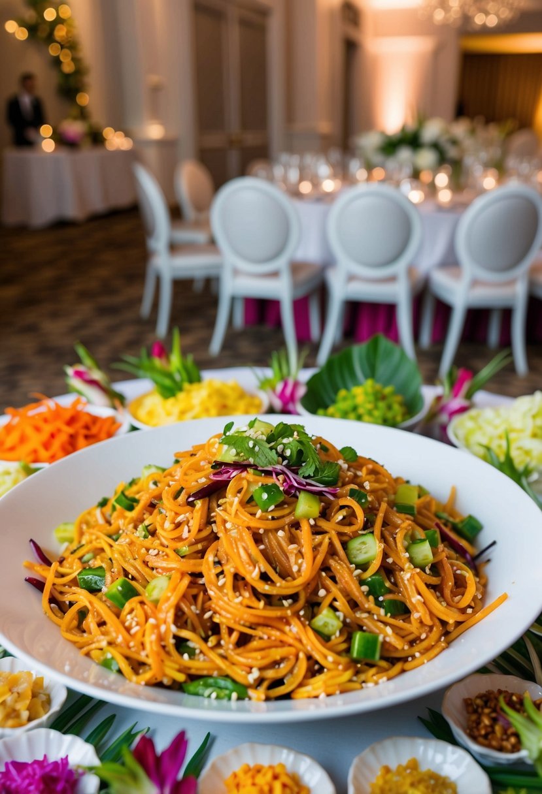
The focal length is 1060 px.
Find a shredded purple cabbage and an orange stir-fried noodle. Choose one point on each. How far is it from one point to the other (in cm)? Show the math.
Shredded purple cabbage: pixel (273, 471), depth ≈ 69.9 cm
Orange stir-fried noodle: pixel (260, 583), depth ≈ 65.8 cm
Gap in the image plane ≈ 6.7 cm
Depth gap = 69.9 − 65.8 = 4.1 cm
Total distance = √(gap in the image plane² + depth gap²) = √(6.7² + 4.1²) = 7.9 cm
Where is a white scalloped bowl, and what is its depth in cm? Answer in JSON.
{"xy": [150, 427], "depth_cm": 91.6}
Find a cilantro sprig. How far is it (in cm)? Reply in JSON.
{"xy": [284, 452], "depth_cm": 71.5}
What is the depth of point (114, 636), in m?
0.661
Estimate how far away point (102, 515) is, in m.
0.769
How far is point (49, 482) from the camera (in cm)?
78.0
